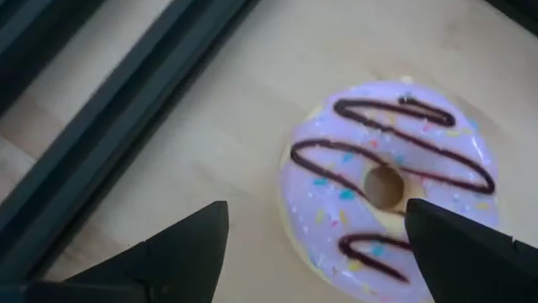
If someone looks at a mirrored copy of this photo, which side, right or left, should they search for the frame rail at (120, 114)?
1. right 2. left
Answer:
1. right
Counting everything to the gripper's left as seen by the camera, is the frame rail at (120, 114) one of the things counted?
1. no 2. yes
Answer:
2. yes
